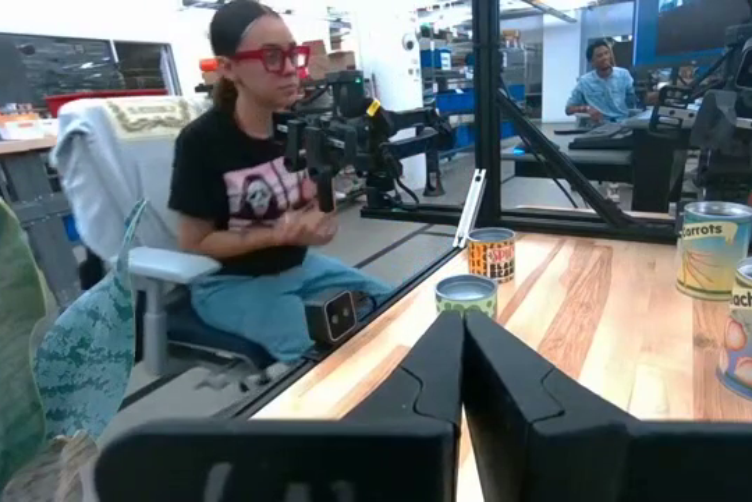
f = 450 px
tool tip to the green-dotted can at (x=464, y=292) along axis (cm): 29.9
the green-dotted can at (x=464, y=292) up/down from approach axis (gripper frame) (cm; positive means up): -13.1
